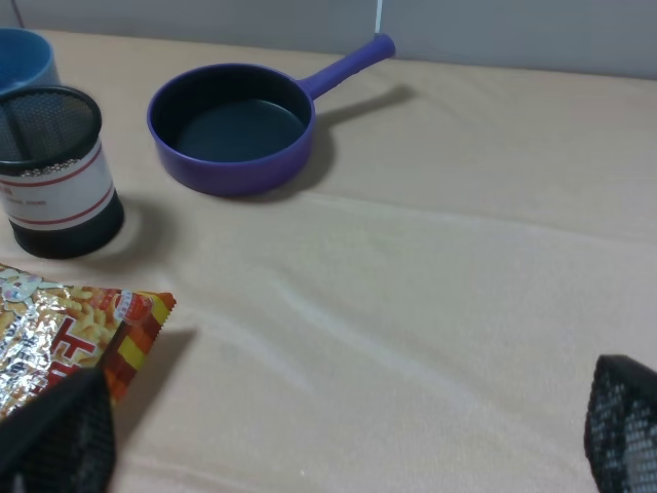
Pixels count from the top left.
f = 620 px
Compute the depth of the point at column 303, row 361 in camera coordinates.
427 millimeters
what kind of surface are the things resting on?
they're resting on a plain beige surface that looks slightly wrinkled, with a grey panel behind it.
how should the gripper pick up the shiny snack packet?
grip it gently by a sealed edge so the packet doesn't get crushed or torn.
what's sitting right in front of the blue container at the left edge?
a black mesh cup with a white band around it is right in front of the blue container.
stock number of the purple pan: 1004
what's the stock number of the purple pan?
the purple pan's stock number is 1004.
Say how far the point at column 114, row 237 is from the pan seen at column 231, row 126.
158 millimeters
